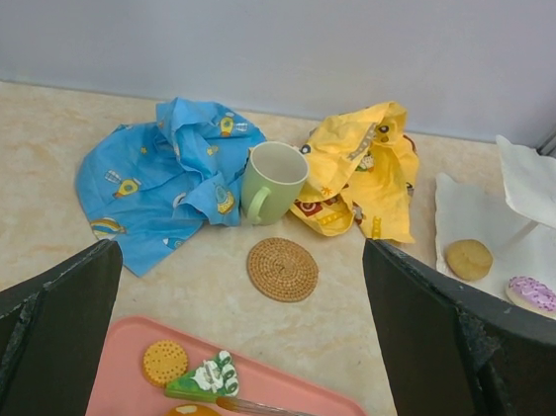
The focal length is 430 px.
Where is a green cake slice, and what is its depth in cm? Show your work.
Pixel: (211, 381)
Opposite edges: (195, 370), (214, 401)
Size in the image = √((214 - 195)² + (401 - 370)²) = 36 px
Actual size ≈ 3.5 cm
Distance from the camera = focal length · actual size / size in the image = 430 · 3.5 / 36 = 41.8 cm
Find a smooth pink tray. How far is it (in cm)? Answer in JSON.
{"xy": [127, 397], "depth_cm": 42.6}
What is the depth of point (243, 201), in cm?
60.0
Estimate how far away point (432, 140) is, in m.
0.884
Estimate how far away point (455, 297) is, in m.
0.091
